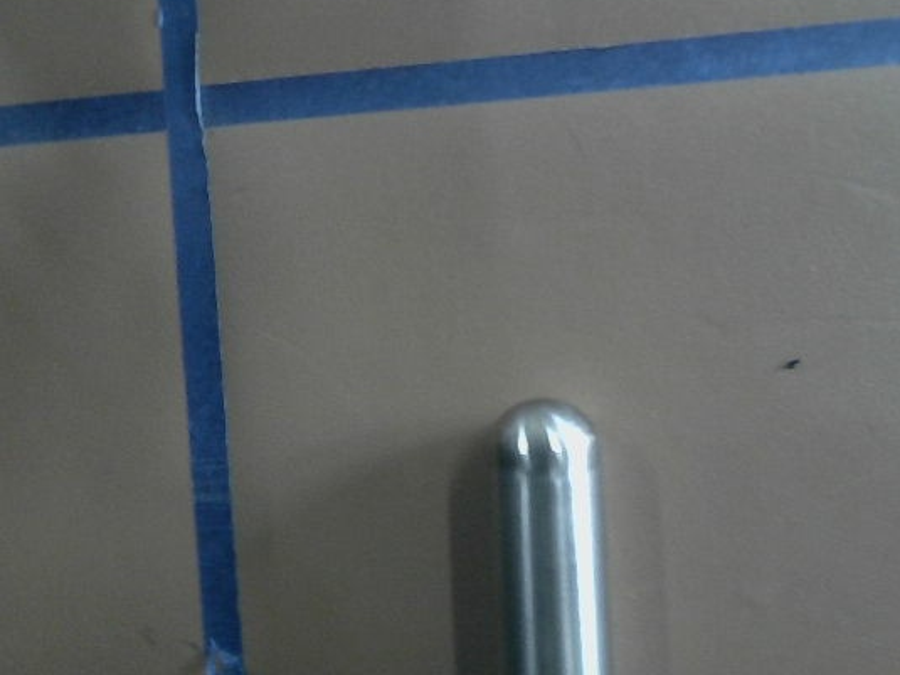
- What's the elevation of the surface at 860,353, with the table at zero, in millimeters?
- 0 millimetres
